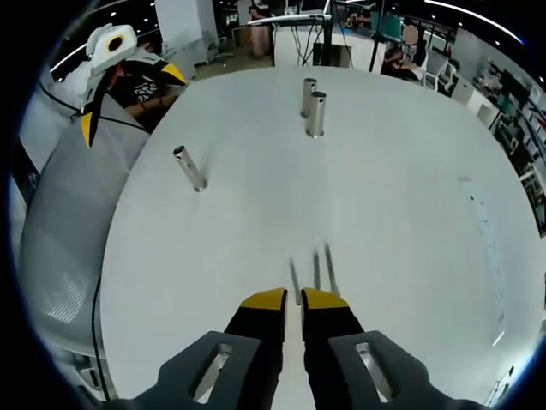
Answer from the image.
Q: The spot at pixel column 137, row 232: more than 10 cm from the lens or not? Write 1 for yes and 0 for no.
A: 1
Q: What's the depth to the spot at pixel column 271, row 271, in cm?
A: Estimated at 16 cm.
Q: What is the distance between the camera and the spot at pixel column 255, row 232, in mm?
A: The spot at pixel column 255, row 232 sits about 176 mm away.
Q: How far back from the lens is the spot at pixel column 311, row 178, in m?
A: 0.20 m, roughly.
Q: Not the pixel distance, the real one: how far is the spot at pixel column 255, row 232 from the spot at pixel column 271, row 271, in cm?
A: Around 4 cm, point to point.
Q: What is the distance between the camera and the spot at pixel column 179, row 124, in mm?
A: About 303 mm.
